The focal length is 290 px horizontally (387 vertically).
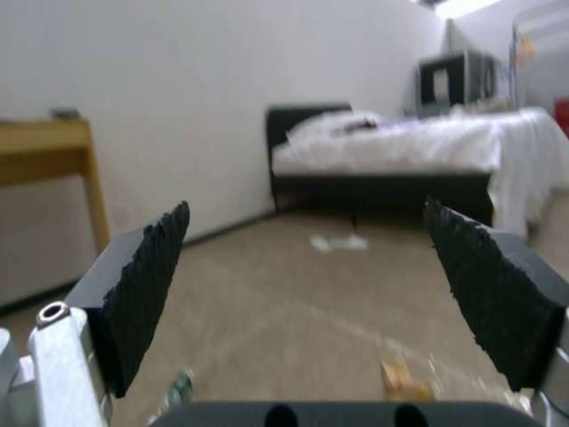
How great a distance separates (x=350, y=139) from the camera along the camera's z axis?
229.6cm

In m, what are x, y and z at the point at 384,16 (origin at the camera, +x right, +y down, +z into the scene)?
(1.467, -2.187, 4.280)

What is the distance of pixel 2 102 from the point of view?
165.9cm

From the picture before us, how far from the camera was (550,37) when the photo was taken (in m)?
4.55

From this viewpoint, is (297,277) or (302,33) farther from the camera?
(302,33)

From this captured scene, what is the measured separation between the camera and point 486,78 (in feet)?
16.30

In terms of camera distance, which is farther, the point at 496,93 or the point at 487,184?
the point at 496,93

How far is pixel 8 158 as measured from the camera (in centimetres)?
153.7

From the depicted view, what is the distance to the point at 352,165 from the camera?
2257mm

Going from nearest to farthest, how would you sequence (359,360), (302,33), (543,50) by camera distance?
(359,360), (302,33), (543,50)

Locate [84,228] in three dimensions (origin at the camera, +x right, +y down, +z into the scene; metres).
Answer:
(-1.381, 0.081, 1.967)

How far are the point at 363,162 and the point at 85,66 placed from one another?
1992mm

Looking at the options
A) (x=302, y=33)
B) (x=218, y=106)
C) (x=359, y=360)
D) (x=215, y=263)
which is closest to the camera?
(x=359, y=360)

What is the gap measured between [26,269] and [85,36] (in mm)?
1179

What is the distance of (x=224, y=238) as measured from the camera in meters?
2.55

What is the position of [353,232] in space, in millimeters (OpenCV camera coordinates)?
(516, 109, 2198)

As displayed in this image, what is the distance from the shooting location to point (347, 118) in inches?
112.94

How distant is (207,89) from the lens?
249.3 cm

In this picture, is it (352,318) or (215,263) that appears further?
(215,263)

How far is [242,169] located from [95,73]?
126.5 cm

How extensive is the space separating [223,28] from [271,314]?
2.07m

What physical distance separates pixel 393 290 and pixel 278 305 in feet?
1.78

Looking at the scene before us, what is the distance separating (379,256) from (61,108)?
211.4cm
